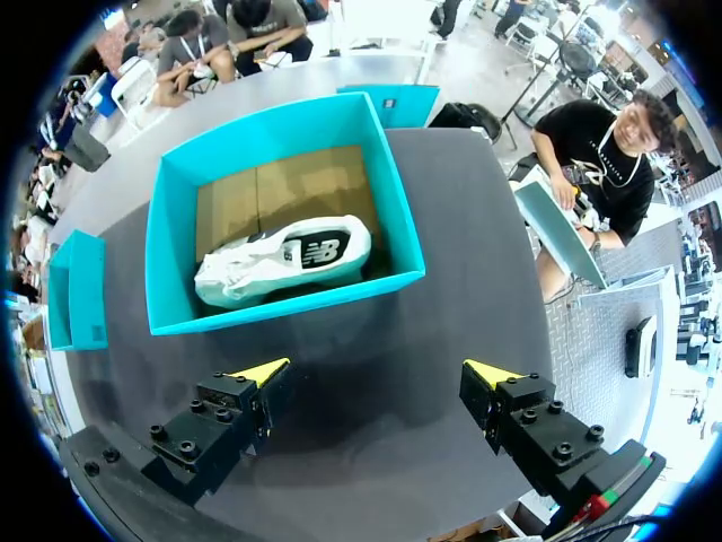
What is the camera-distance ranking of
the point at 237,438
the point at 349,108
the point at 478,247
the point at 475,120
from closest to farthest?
the point at 237,438 → the point at 349,108 → the point at 478,247 → the point at 475,120

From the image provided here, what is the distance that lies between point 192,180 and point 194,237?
0.120 metres

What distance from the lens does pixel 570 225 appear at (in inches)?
16.96

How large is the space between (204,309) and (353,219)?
31.3 centimetres

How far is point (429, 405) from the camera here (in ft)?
1.204

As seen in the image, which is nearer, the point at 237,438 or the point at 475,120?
the point at 237,438

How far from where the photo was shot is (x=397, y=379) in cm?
36.9

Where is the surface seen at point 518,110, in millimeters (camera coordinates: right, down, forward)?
(1347, -1602, 1543)

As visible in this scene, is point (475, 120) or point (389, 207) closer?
point (389, 207)

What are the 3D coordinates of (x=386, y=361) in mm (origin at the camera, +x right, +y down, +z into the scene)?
(15, 138, 372)

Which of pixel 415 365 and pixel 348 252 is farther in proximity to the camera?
pixel 415 365

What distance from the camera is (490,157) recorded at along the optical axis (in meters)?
0.462

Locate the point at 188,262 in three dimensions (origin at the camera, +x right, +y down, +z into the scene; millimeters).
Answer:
(-338, -27, 327)

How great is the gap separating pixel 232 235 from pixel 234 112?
1443mm

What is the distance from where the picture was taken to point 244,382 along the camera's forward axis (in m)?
0.074

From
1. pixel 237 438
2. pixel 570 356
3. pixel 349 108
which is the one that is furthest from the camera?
pixel 570 356

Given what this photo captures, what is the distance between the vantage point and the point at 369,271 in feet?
1.261

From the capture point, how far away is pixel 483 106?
3.307ft

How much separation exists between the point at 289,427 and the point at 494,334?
41.0 cm

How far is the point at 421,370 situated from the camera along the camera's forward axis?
0.375 m

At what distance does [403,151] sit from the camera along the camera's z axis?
17.17 inches

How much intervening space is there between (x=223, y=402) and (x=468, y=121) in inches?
52.17

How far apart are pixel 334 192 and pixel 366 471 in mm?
520
